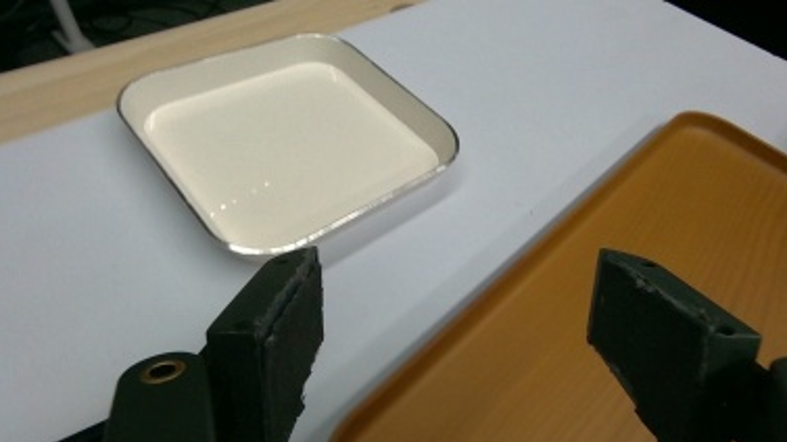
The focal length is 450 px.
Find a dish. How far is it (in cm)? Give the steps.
Location: (289, 142)
Opposite edges: (177, 188), (386, 73)
Size in the image = √((386 - 177)² + (188 - 73)²) = 239 px
Actual size ≈ 15.0 cm
Depth = focal length × actual size / size in the image = 450 × 15.0 / 239 = 28.2 cm
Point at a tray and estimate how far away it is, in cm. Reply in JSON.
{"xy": [706, 197], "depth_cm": 30.1}
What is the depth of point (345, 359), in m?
0.201
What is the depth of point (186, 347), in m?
0.192
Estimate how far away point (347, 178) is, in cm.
26.5
